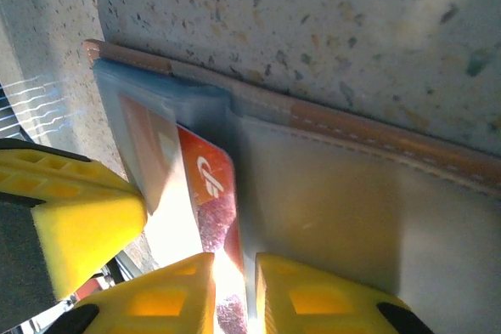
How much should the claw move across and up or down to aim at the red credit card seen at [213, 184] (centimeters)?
0.6 cm to the left; 2.7 cm up
